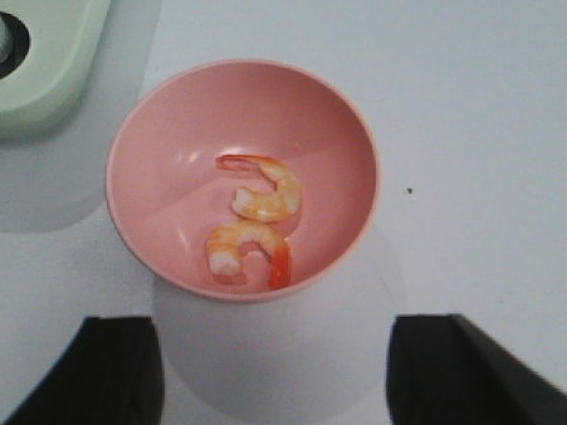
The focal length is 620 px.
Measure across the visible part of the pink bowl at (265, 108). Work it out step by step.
Physical span ≈ 13.2 cm
Opposite edges: (107, 181), (377, 181)
Span in the image = 377 - 107 = 270 px
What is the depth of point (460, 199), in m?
0.36
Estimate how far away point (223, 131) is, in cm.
35.8
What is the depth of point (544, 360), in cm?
32.3
